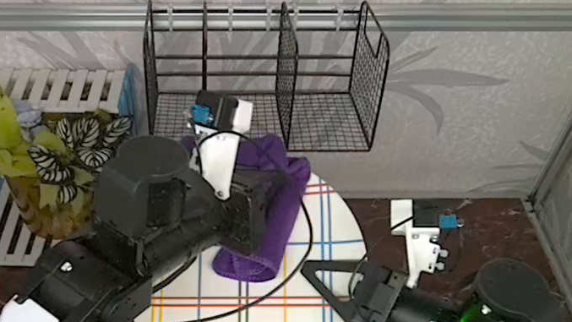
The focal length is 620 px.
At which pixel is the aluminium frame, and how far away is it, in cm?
(259, 15), 93.8 cm
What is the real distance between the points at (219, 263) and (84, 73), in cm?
54.3
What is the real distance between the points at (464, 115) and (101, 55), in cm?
65.7
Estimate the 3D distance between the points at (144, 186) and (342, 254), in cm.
26.2
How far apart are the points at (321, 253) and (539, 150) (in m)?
0.767
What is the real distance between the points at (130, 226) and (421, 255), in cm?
29.8
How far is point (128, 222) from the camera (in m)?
0.474
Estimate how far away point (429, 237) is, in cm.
61.6
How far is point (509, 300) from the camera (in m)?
0.502
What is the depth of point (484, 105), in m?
1.120
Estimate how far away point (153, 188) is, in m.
0.474
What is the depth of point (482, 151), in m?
1.207
